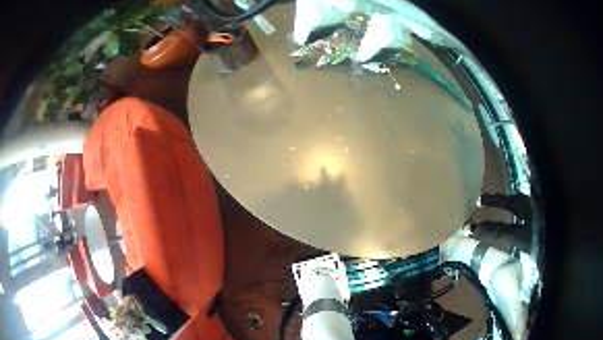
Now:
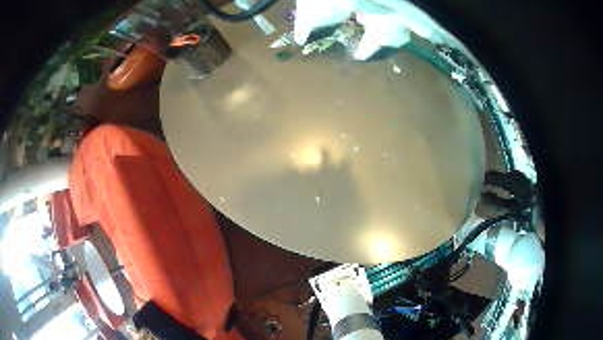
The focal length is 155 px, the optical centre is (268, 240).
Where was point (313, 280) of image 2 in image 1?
[296, 266]
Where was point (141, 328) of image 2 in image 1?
[127, 295]
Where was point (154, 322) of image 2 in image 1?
[141, 288]
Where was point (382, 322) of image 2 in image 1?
[357, 324]
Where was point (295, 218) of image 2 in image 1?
[286, 203]
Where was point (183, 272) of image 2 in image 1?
[178, 247]
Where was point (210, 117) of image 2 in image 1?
[231, 107]
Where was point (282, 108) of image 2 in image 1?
[292, 110]
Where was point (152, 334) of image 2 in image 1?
[136, 302]
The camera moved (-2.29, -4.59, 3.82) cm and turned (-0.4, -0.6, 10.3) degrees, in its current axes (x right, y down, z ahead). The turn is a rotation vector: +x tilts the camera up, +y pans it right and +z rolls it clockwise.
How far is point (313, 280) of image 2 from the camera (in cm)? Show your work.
Same point in image 1: (296, 266)
Lens distortion: small
Corrected for the turn = (296, 266) rotated by (0.4, 0.6, -10.3) degrees = (302, 259)
Parallax in y = 259 - 280 = -21 px
Pixels from centre = 259 - 240 = 19 px
Depth = (focal length × move down - pixels from centre × move ahead) / parallax = (155 × (-4.59) - 19 × 3.82) / (-21) = (-711.45 - 72.58) / (-21) = -784.03 / (-21) = 37.3 cm
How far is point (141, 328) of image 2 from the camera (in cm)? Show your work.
Same point in image 1: (127, 295)
Lens distortion: too large to triangulate
Estimated depth ≈ 55.5 cm
